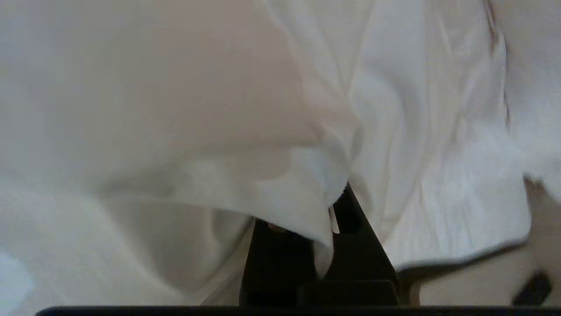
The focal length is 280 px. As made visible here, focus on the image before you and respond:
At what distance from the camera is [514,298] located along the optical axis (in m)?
0.586

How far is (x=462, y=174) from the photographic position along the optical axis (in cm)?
41.5

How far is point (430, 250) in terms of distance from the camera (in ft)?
1.370

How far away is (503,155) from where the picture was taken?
0.446 m

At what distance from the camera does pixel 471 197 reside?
44.8 cm

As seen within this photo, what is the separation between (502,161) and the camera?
0.452m

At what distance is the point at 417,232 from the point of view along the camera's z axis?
0.390 metres
